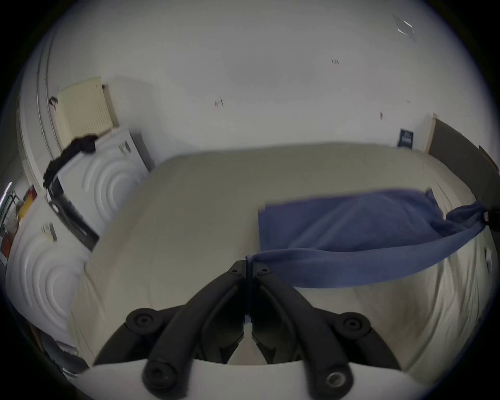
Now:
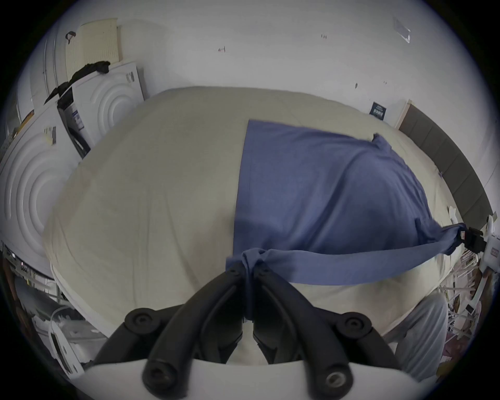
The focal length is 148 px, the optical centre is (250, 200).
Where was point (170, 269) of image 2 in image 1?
out of view
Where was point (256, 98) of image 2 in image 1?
[267, 175]
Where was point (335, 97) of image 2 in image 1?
[360, 135]
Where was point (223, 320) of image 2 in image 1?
on the gripper
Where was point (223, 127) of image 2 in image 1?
[221, 267]
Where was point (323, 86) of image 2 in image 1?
[345, 125]
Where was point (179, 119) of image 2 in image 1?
[169, 235]
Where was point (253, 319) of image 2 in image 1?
on the gripper
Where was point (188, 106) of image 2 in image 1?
[182, 201]
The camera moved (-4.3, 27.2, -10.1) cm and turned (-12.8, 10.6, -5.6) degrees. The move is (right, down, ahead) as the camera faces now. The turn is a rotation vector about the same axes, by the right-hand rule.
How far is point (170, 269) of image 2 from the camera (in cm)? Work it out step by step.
Same point in image 1: out of view, so can't triangulate
Depth by eye ≈ 17.6 cm
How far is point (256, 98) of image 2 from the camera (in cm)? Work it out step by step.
Same point in image 1: (267, 175)
Lens distortion: too large to triangulate
Depth by eye ≈ 57.1 cm
